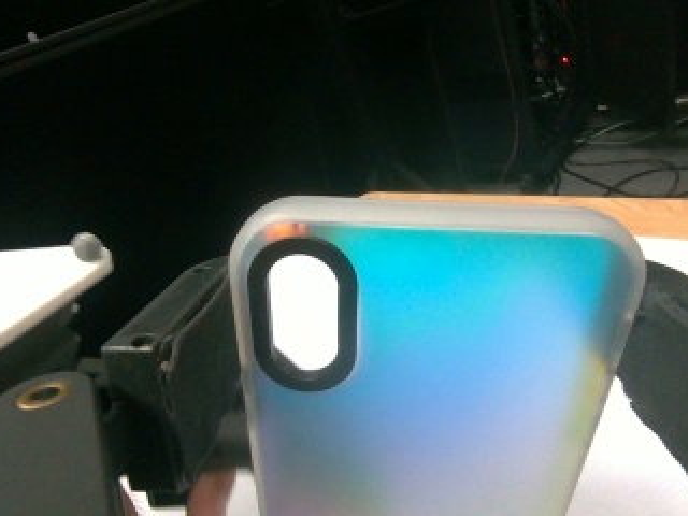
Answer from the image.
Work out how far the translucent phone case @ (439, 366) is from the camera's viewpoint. It's roughly 8 centimetres from the lens.
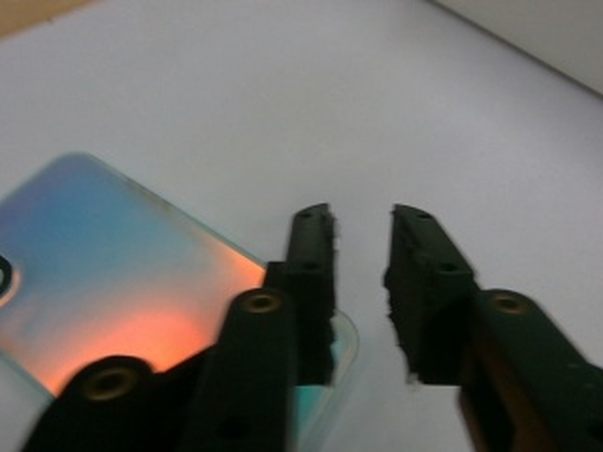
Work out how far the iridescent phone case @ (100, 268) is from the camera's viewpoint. It's roughly 16 centimetres from the lens.
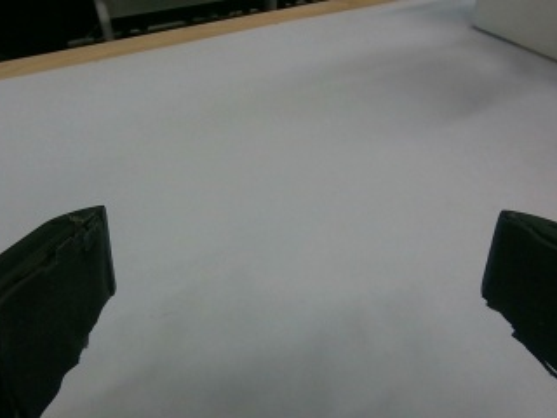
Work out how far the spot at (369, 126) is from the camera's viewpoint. It's roughly 28 centimetres from the lens.
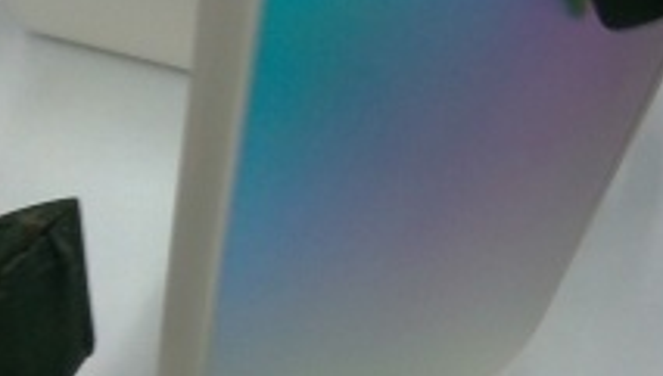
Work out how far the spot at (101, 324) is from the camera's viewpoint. It's roughly 25 centimetres from the lens.
